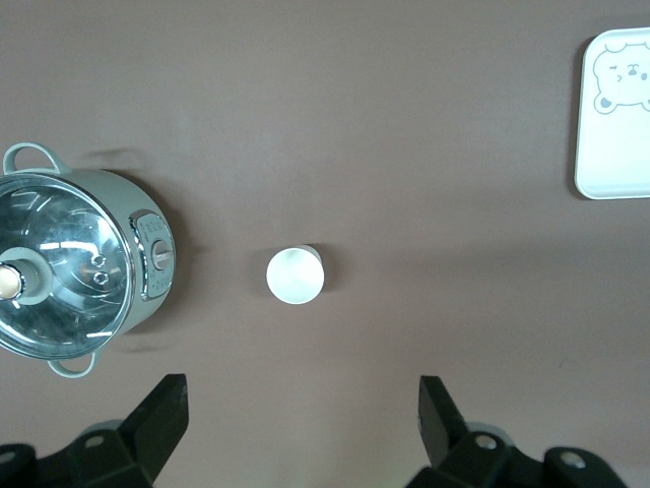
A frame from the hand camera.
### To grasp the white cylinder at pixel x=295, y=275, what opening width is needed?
0.075 m

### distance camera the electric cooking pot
0.535 m

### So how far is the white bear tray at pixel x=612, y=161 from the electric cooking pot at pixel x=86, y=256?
0.744 m

